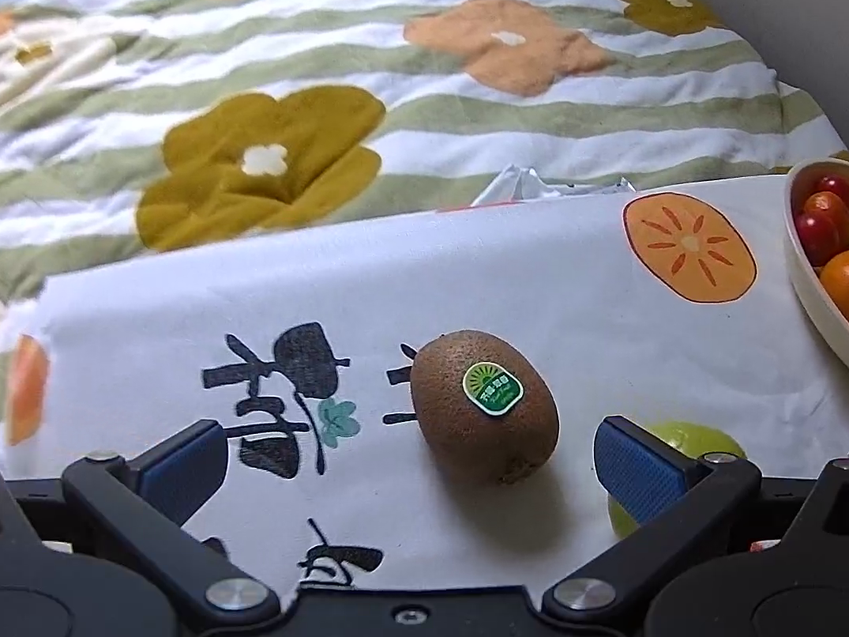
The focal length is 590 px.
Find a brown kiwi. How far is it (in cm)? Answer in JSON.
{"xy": [484, 447], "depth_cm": 19.6}
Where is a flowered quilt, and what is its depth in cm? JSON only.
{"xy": [190, 94], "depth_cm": 67.3}
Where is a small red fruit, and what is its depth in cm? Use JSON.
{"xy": [817, 233], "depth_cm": 27.0}
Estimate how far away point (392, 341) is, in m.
0.254
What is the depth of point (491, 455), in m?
0.196
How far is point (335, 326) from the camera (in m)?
0.257
